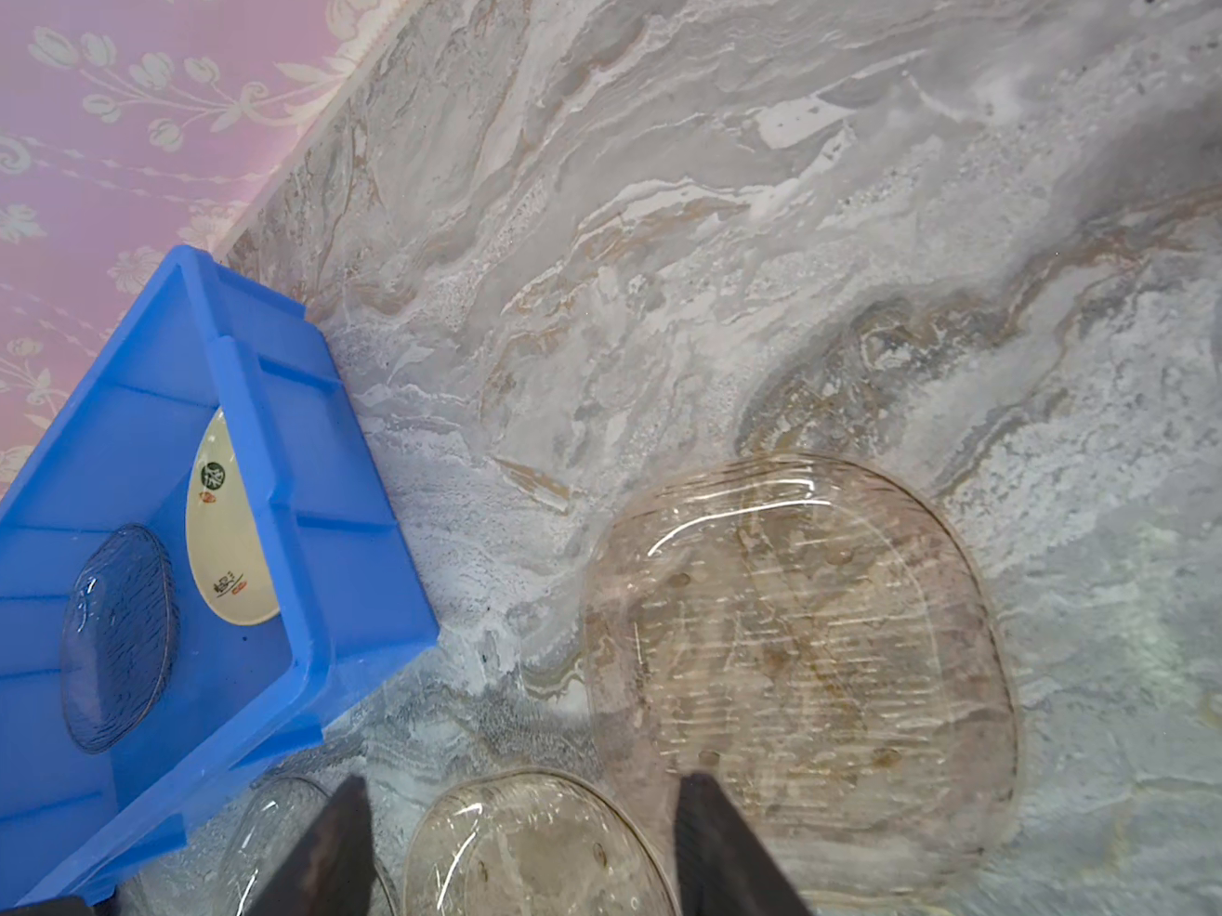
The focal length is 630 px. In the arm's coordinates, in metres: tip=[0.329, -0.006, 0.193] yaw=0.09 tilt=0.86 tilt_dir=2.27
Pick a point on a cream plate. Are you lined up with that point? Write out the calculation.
Cream plate: pixel (228, 558)
Where the gripper would land if lowered vertically: (775, 677)
Offset right in the image ≈ -0.344 m
Offset up in the image ≈ 0.053 m
Image right, in the arm's axes = (cos(yaw), sin(yaw)) = (cos(0.09), sin(0.09)) = (0.996, 0.090)
Image up, in the arm's axes = (-sin(yaw), cos(yaw)) = (-0.090, 0.996)
Move = offset right * image right + offset up * image up = -0.344 * (0.996, 0.090) + 0.053 * (-0.090, 0.996) = (-0.347, 0.022) m
Goal = tip + move = (0.329, -0.006) + (-0.347, 0.022) = (-0.018, 0.016) m
Length of the move = sqrt((-0.347)^2 + 0.022^2) = 0.348 m
Lined up (within 0.02 m)? 0.348 >= 0.02, so no
